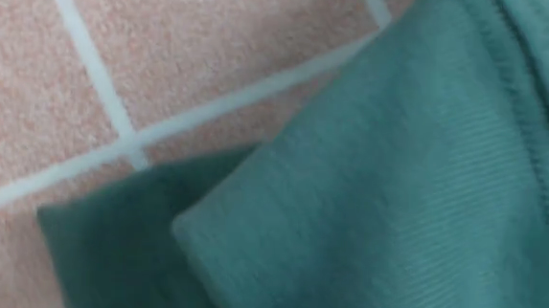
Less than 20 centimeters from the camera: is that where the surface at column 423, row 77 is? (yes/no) Yes
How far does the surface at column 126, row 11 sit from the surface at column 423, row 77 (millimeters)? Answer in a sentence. The vector from the surface at column 423, row 77 to the surface at column 126, row 11 has a length of 50 millimeters.
